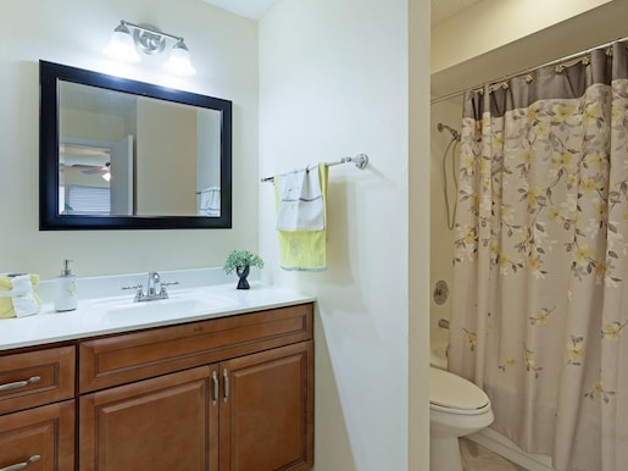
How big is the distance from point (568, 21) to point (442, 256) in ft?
5.34

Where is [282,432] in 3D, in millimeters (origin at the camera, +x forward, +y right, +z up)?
(1617, -143, -871)

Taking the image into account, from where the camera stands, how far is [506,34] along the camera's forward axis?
178 centimetres

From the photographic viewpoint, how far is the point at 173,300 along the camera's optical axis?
1734 millimetres

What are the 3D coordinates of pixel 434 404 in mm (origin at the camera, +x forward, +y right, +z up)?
(1629, 530, -743)

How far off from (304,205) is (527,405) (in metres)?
1.57

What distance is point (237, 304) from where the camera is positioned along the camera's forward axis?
5.16ft

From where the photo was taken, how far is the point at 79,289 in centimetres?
164

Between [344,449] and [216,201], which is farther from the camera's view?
[216,201]

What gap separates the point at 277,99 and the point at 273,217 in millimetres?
677

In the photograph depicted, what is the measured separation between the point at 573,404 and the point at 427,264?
112 cm

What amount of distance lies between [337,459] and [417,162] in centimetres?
130

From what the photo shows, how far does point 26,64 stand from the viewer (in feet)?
5.00

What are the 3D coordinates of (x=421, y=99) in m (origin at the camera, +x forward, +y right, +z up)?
(1.31, 0.39, 0.49)

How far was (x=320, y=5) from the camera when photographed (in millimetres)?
1700

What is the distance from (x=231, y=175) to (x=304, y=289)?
31.9 inches

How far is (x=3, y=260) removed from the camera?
1488mm

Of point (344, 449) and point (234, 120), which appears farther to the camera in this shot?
point (234, 120)

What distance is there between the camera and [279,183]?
179cm

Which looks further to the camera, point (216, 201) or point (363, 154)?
point (216, 201)

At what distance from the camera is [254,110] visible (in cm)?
220
